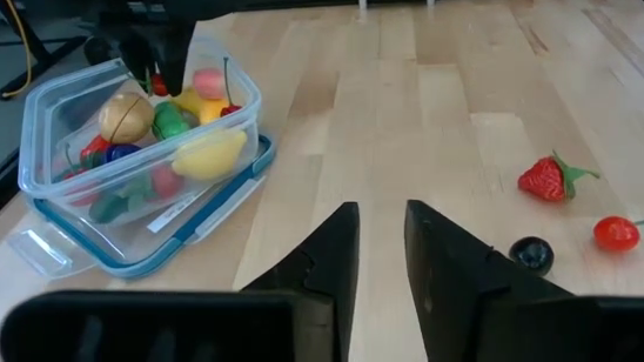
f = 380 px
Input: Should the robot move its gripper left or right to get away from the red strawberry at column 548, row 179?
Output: left
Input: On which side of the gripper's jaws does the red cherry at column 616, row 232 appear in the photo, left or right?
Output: right
